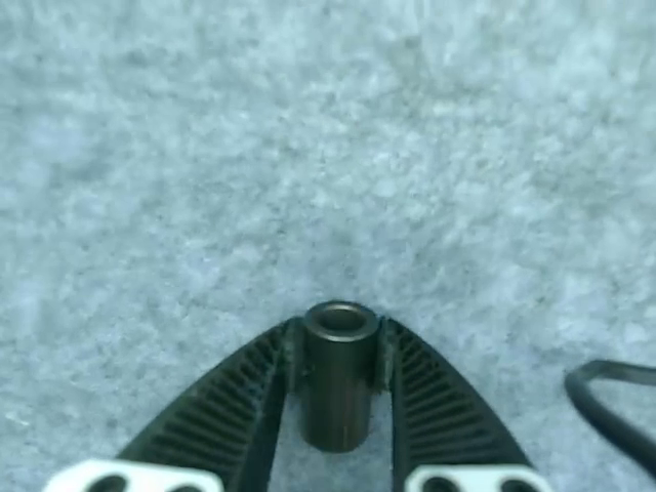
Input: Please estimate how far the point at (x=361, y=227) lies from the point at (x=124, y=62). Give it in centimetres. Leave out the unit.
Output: 6.0
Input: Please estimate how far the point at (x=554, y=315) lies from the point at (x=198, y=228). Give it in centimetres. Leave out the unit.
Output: 9.0
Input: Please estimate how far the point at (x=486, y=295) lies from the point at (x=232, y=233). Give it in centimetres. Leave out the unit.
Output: 6.4
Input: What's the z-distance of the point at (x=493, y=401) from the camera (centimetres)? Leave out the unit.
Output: 12.8
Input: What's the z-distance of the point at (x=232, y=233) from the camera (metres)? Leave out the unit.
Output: 0.109
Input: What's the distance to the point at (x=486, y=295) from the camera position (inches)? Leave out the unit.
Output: 4.5
